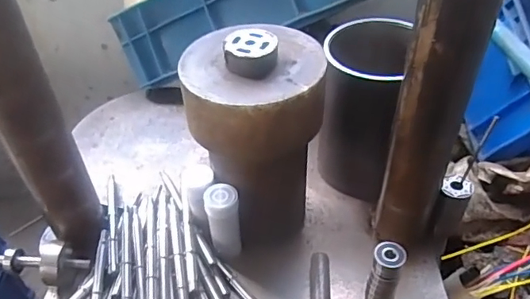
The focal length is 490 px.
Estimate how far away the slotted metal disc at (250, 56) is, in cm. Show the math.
Edges: (223, 52), (278, 52)
Physical span: about 5.4 cm
Span in the image = 278 - 223 = 55 px
Distance = focal length * physical span / span in the image = 490 * 5.4 / 55 = 48.1 cm
